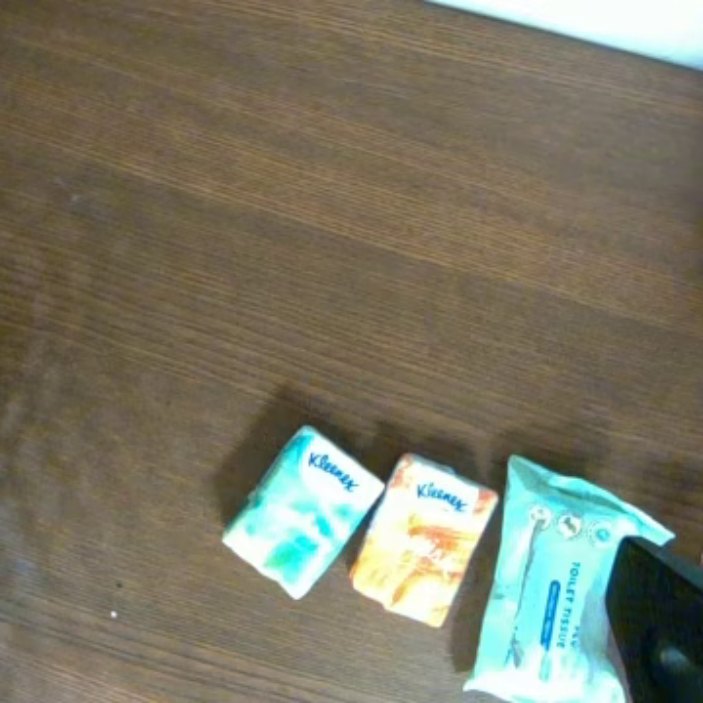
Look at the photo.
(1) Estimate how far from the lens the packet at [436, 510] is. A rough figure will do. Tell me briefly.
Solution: From the viewpoint of this photo, the packet at [436, 510] is 0.33 m away.
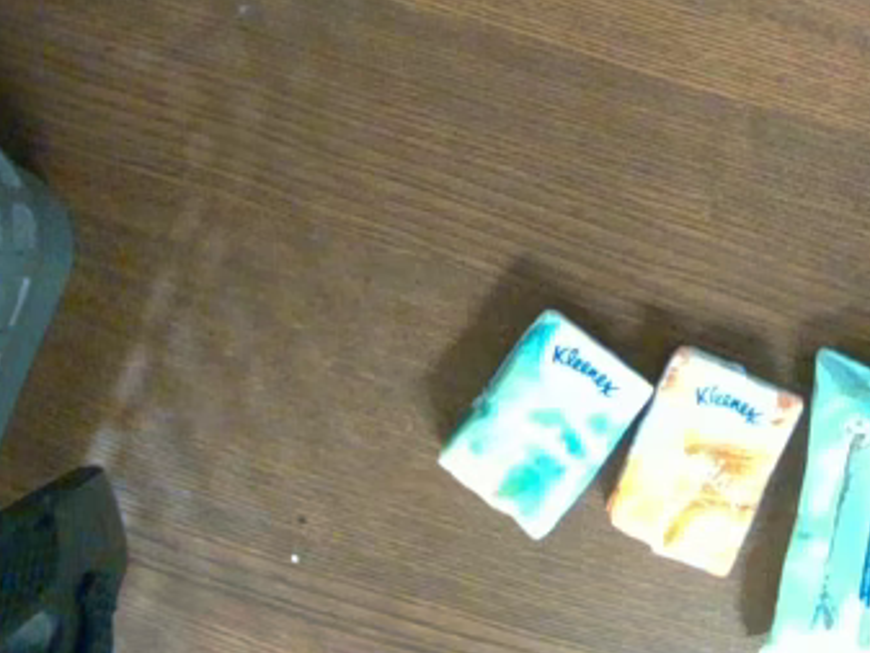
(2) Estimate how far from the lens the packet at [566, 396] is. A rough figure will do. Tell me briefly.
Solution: From the viewpoint of this photo, the packet at [566, 396] is 0.33 m away.
